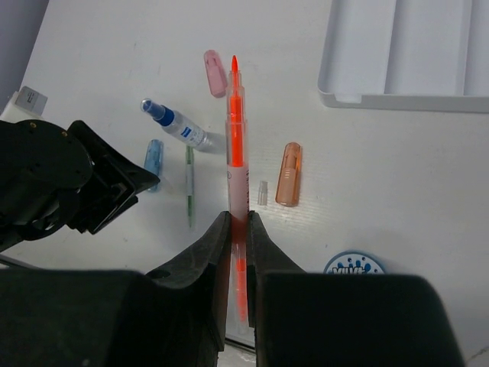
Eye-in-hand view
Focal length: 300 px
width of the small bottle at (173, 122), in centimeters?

Around 2.9 centimeters across.

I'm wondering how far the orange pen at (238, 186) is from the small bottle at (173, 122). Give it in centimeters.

Looks like 27.1 centimeters.

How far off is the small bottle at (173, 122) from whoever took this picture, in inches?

Approximately 14.9 inches.

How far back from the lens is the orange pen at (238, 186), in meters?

It's 0.134 meters away.

